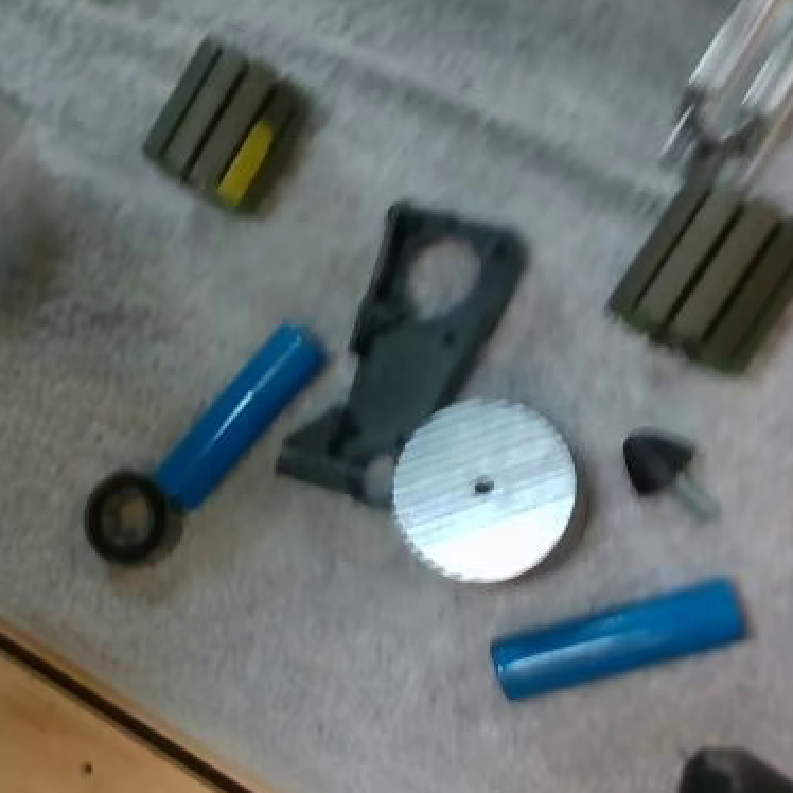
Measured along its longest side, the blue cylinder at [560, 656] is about 6.5cm.
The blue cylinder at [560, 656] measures 1.7cm across.
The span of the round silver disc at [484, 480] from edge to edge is 4.9cm.
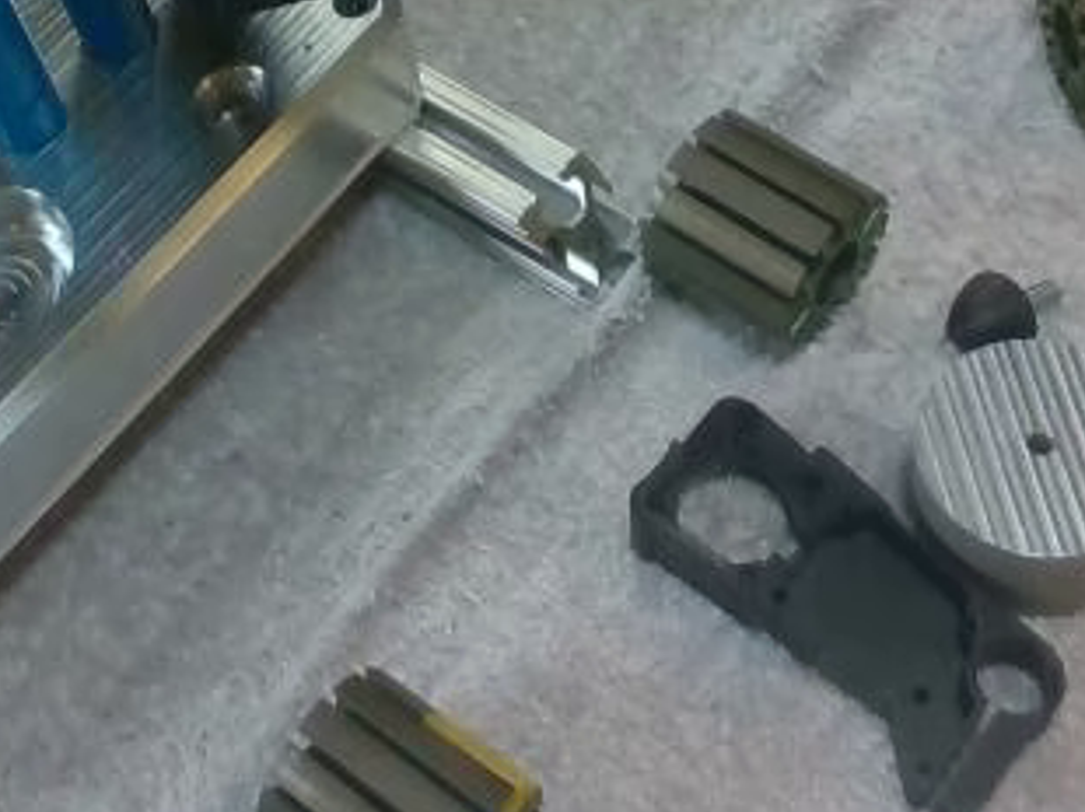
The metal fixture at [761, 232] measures 4.5cm across.
